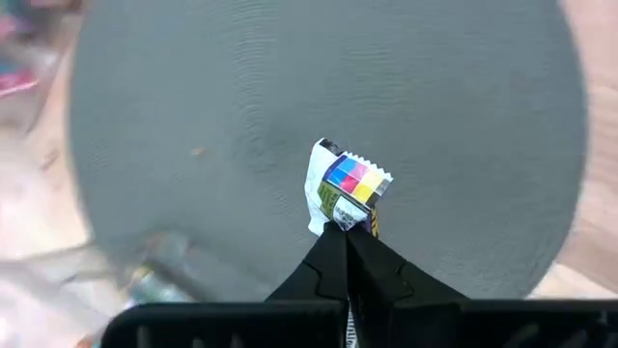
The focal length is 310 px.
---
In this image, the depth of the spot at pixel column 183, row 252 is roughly 251 mm.
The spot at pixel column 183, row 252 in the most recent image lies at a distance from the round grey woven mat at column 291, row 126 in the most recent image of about 137 mm.
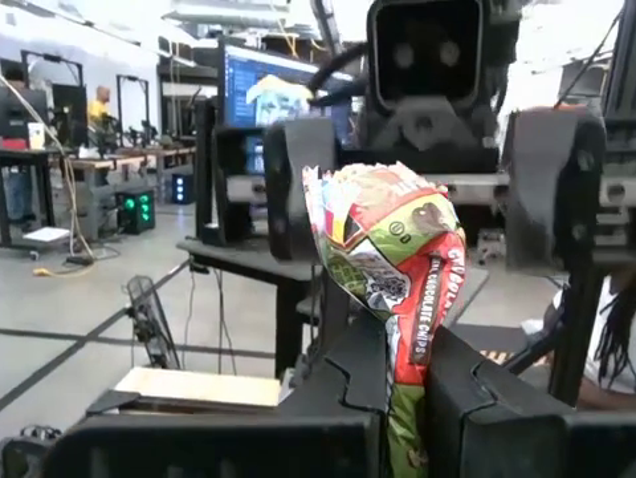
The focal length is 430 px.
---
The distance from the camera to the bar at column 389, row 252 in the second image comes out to 96 mm.
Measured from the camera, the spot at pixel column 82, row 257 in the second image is 4283 mm away.
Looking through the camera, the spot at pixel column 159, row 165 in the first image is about 247 mm away.
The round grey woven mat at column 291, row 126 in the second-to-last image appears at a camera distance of 211 mm.
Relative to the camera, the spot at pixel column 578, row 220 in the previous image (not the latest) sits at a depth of 170 mm.
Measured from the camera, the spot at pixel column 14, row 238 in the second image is 4327 mm away.
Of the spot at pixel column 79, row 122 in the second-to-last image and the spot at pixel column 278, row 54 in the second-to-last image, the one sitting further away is the spot at pixel column 79, row 122 in the second-to-last image.
